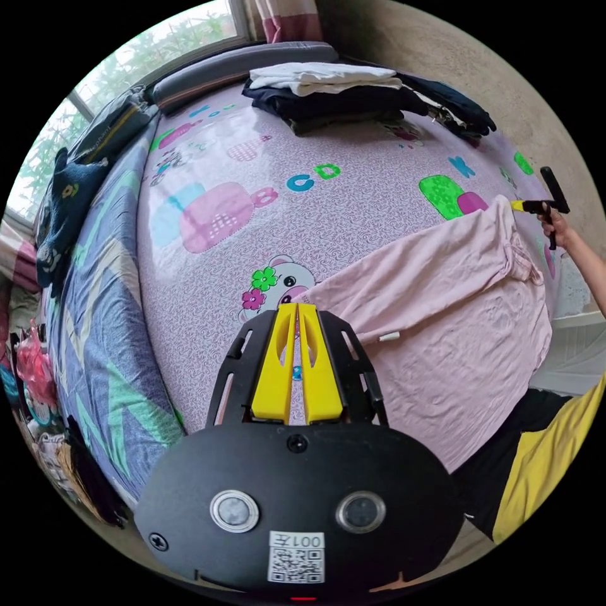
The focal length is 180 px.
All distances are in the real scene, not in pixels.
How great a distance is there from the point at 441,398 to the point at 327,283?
222 millimetres

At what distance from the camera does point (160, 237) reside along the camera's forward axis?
0.754 ft

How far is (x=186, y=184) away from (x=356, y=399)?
0.414m

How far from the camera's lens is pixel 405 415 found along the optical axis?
180 mm

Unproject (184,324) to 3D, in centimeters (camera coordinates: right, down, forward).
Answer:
(-17.1, 2.4, 21.1)

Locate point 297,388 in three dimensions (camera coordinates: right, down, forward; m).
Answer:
(-0.011, 0.100, 0.204)

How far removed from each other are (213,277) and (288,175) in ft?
0.644

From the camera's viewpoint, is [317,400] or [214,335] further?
[214,335]

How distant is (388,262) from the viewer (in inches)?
7.91

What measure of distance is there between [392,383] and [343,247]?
180 millimetres

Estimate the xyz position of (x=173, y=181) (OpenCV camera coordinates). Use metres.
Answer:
(-0.277, -0.261, 0.246)

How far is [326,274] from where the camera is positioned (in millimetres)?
211

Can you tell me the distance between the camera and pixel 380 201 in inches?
8.70

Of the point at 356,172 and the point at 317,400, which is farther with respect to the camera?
the point at 356,172

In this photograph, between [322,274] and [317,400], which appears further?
[322,274]

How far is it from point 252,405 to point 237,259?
20.1cm

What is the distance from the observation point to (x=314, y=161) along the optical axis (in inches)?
9.28

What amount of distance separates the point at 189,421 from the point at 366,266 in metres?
0.330

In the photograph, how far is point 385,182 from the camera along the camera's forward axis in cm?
22.5

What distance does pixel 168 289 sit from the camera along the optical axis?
0.715 feet

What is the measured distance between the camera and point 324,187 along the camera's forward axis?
0.228m
